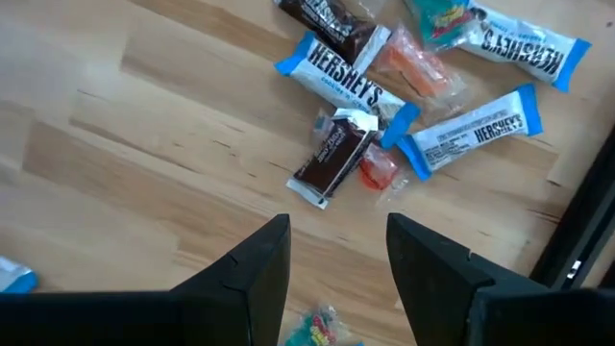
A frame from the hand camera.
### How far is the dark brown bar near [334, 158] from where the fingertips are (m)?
0.099 m.

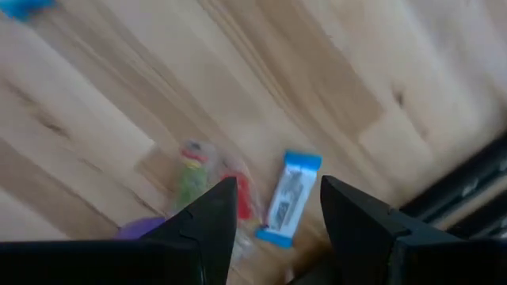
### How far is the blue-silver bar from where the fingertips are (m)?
0.125 m.

